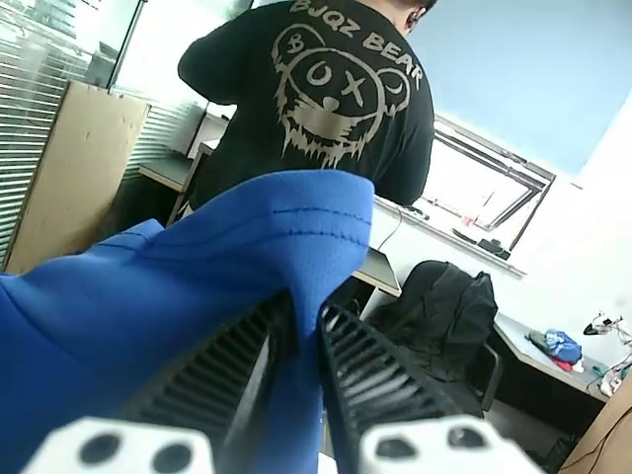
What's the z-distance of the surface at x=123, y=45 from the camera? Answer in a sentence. Relative to the camera, the surface at x=123, y=45 sits at a depth of 1.78 m.
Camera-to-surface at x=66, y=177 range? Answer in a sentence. From the lens, the surface at x=66, y=177 is about 1.84 m away.
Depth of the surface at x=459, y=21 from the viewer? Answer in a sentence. Seen from the camera, the surface at x=459, y=21 lies at a depth of 2.21 m.
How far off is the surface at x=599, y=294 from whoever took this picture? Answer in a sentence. In this image, the depth of the surface at x=599, y=294 is roughly 2.46 m.
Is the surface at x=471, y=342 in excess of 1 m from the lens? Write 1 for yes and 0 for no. 1
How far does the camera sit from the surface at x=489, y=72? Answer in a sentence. Along the camera's viewing axis, the surface at x=489, y=72 is 2.25 m out.
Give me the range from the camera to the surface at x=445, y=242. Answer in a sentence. The surface at x=445, y=242 appears at a camera distance of 2.46 m.
